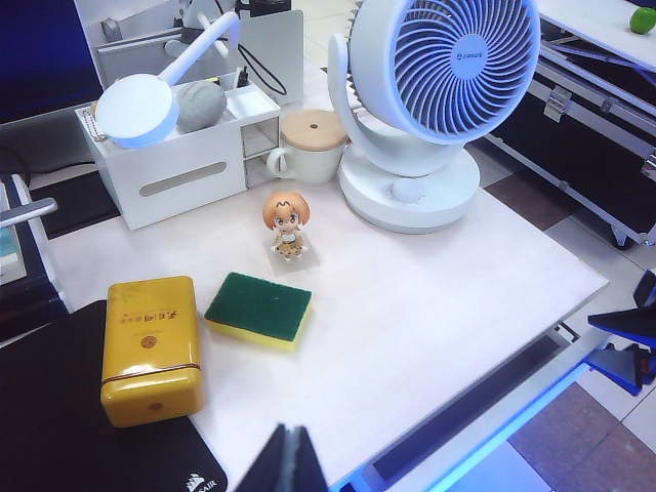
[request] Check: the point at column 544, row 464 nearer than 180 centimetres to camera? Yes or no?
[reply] yes
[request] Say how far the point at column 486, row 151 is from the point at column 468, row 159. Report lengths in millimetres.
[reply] The distance is about 1608 millimetres.
